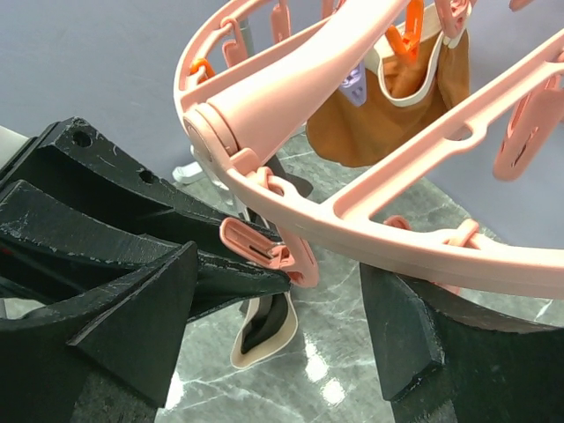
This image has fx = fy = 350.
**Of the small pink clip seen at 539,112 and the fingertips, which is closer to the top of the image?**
the small pink clip seen at 539,112

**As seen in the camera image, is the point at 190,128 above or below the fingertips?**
above

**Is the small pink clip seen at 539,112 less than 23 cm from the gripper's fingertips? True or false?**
true

